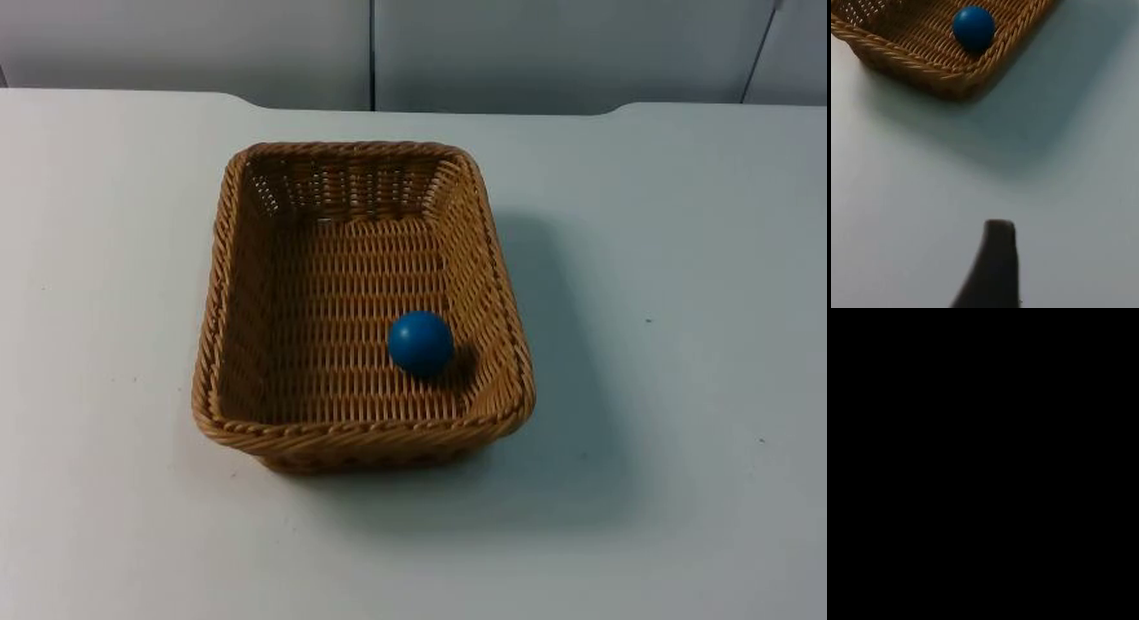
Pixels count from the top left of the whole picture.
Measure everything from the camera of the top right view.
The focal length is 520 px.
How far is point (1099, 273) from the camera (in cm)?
39.9
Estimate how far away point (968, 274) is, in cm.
39.7
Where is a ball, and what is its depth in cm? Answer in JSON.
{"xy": [973, 27], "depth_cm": 53.5}
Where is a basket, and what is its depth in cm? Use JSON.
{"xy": [885, 51], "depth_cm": 48.2}
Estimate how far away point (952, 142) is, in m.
0.481
